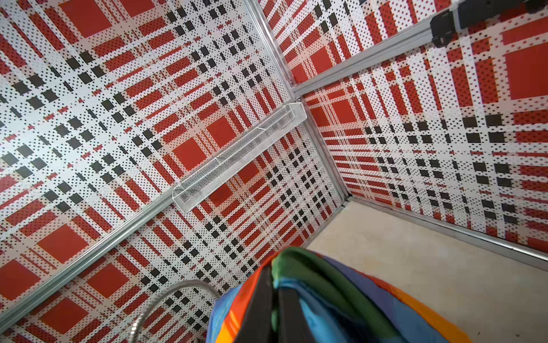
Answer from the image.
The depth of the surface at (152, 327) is 23 inches.
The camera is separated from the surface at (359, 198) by 30 inches.
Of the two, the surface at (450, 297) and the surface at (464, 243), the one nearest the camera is the surface at (450, 297).
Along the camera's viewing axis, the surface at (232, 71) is 24 inches out.
